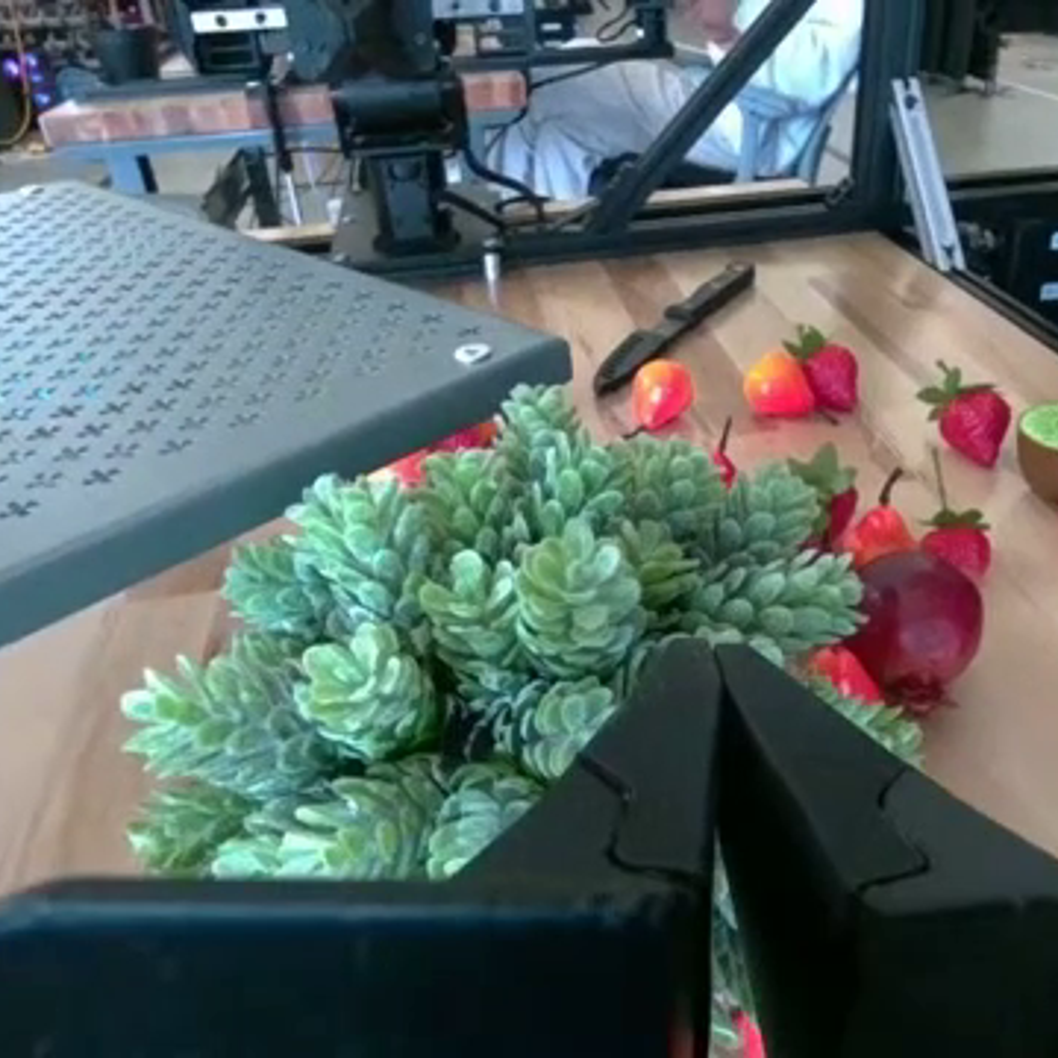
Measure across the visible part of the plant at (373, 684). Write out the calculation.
True size ≈ 13.6 cm
Edge pixels: (132, 828), (718, 480)
Size in the image = √((718 - 132)² + (828 - 480)²) = 682 px
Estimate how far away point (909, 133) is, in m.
0.769
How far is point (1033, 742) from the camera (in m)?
0.324
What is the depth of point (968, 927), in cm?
4.6
